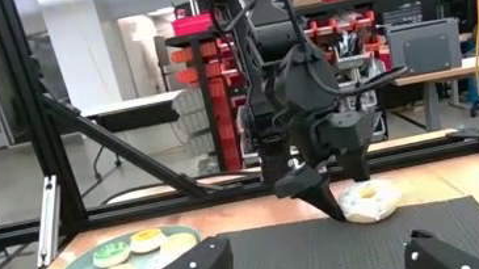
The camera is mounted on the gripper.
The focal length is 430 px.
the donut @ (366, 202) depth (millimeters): 571
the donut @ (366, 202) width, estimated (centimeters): 8.8
